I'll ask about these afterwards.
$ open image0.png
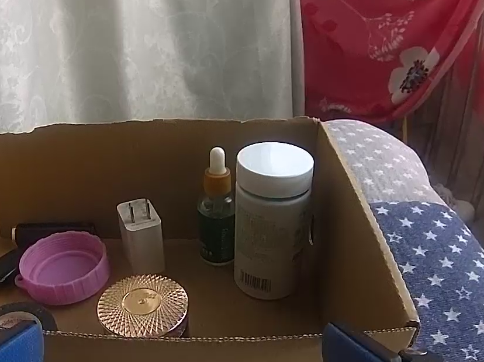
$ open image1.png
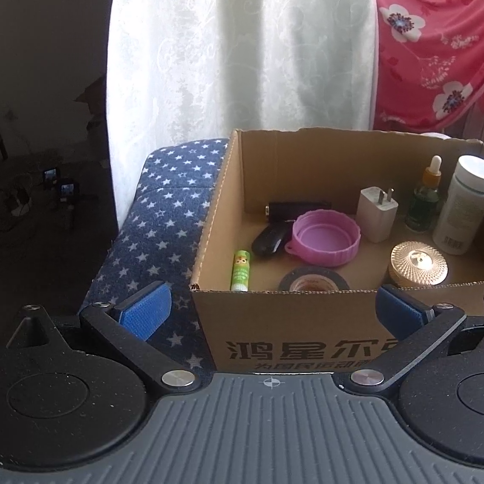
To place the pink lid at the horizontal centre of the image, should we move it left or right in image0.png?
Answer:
right
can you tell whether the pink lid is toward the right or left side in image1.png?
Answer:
right
